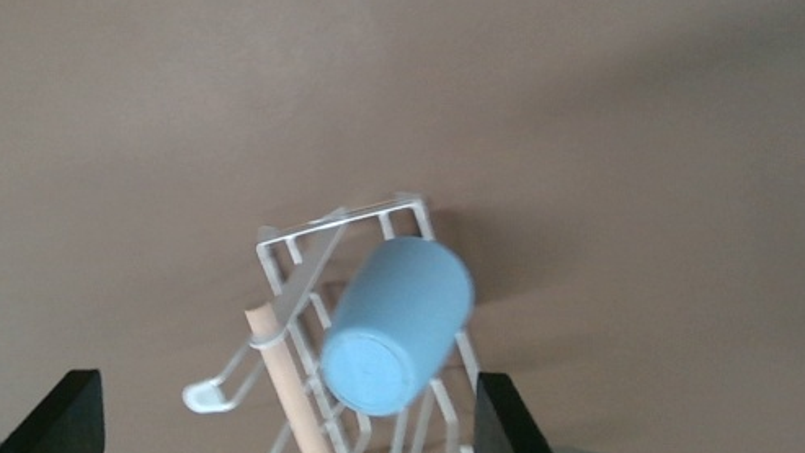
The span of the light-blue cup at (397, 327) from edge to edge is 6.9cm.
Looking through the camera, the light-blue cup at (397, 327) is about 33.5cm away.
